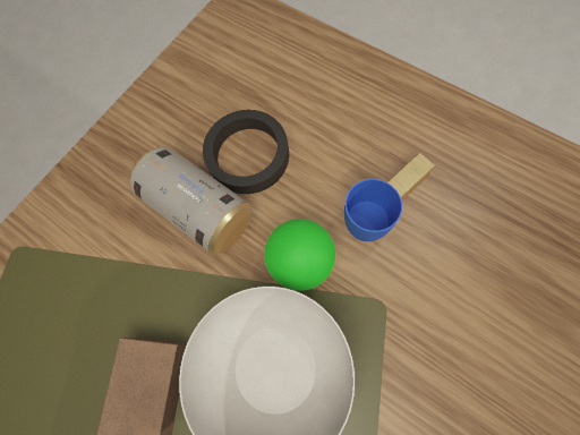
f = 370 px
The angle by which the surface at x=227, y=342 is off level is 53°.
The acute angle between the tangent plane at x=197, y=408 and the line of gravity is 13°.
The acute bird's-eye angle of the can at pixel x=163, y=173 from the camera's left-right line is 37°.
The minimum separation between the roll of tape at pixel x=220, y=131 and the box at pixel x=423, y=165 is 0.115 m.
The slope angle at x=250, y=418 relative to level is 48°.
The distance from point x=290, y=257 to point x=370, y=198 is 0.132 m.
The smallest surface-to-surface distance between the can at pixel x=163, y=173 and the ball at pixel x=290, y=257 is 0.036 m.
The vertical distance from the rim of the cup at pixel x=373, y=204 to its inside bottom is 0.051 m.
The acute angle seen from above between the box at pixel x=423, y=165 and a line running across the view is 42°.
